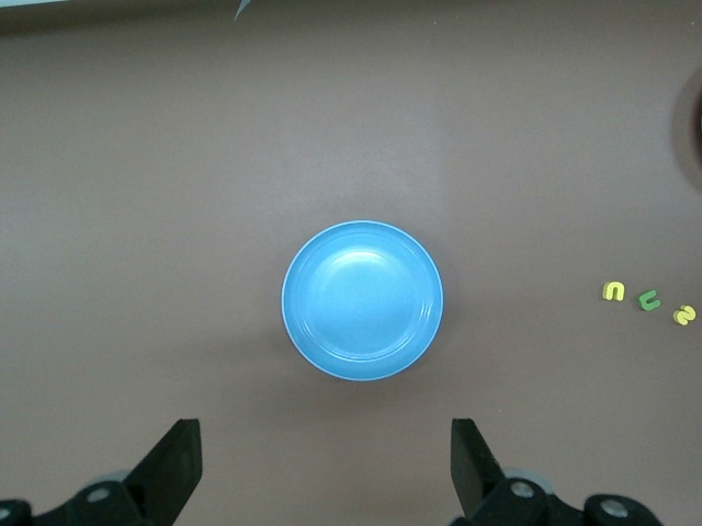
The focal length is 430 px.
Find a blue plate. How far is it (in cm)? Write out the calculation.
Pixel: (362, 287)
Endpoints: (282, 300), (442, 300)
Apparent size = 442 - 282 = 160 px
Actual size: about 19.7 cm
Depth = focal length * actual size / apparent size = 430 * 19.7 / 160 = 52.9 cm
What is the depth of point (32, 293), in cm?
53.2
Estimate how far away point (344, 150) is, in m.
0.534
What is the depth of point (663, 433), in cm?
56.8
